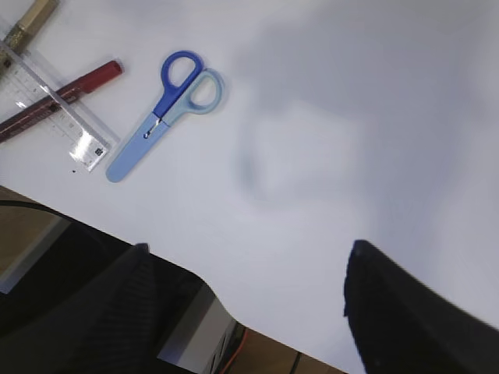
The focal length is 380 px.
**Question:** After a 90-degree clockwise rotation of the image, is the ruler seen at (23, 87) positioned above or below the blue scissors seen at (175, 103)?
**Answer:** Above.

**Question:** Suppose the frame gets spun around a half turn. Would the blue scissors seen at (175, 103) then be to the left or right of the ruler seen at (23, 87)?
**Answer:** Left.

